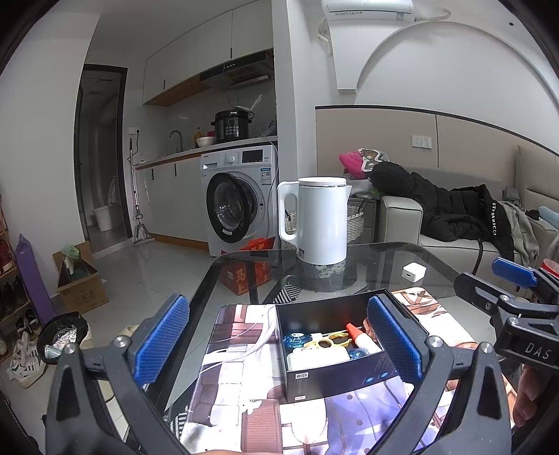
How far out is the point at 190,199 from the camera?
68.66 inches

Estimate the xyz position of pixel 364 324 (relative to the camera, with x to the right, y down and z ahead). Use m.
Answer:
(0.137, 0.145, 0.299)

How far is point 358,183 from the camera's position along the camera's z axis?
1.300 m

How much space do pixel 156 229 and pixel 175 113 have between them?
1.441 meters

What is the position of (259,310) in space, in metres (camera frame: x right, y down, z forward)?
(-0.034, 0.142, 0.376)

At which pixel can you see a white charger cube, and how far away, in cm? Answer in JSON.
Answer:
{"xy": [414, 272], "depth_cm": 42.7}

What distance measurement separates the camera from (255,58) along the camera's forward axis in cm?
129.0

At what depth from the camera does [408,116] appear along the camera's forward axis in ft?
4.173

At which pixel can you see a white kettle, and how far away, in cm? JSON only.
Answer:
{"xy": [320, 224], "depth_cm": 53.5}

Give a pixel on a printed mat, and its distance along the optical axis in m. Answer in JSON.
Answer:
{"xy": [244, 412], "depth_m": 0.179}

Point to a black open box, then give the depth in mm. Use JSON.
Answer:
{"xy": [335, 375], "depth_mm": 182}

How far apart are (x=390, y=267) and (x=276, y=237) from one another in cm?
78.5

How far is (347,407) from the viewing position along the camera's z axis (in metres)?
0.177

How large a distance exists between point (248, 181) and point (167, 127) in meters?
1.820

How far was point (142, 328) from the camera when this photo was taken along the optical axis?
0.073 m

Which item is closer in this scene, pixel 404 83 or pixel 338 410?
pixel 338 410

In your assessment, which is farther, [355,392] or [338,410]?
[355,392]

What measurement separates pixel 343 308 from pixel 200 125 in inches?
93.40

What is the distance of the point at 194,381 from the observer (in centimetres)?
21.9

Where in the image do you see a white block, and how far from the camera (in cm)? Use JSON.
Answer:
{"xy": [318, 358], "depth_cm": 23.3}

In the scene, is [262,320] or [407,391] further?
[262,320]

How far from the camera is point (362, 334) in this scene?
0.270 metres
